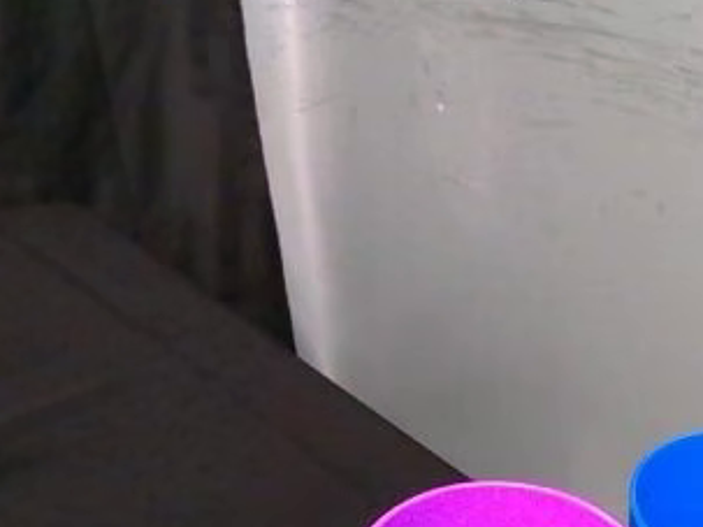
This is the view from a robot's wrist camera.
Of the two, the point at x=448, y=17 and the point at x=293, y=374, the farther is the point at x=448, y=17.
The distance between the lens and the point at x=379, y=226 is 39 inches.
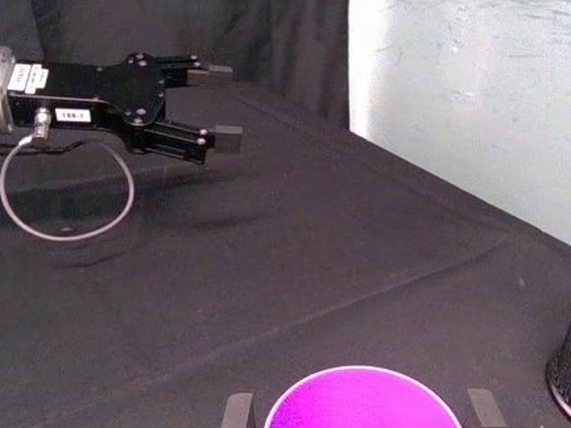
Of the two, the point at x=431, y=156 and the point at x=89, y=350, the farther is the point at x=431, y=156.
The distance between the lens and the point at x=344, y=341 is 12 inches.
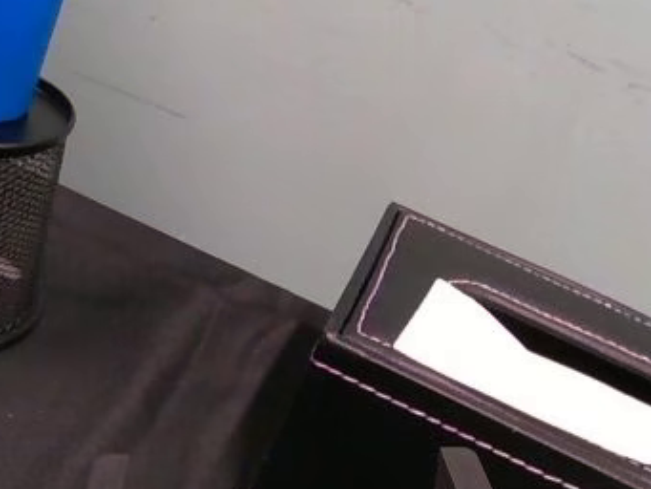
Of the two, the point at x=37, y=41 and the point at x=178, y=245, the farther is the point at x=178, y=245.
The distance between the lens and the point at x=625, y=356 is 12 inches.
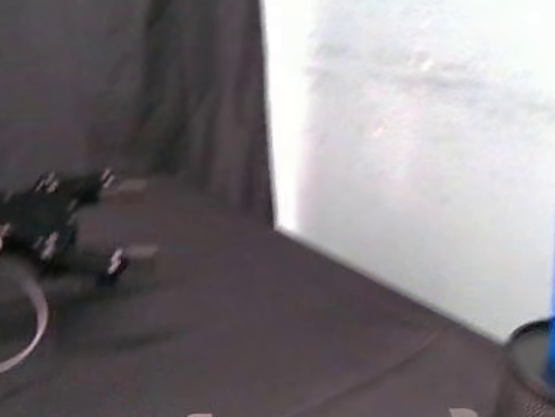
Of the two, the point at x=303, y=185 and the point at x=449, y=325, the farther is the point at x=303, y=185.
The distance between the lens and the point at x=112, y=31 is 34 inches.
